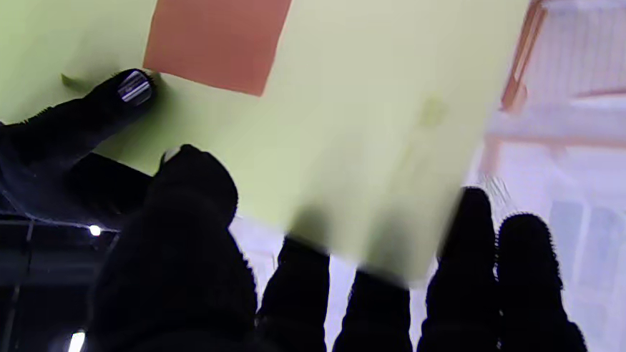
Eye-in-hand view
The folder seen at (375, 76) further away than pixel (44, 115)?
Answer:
No.
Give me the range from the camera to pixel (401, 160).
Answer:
About 0.130m from the camera.
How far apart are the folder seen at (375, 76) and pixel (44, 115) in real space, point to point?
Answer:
Best guess: 0.174m.
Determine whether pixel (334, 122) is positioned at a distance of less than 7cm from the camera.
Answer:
No.
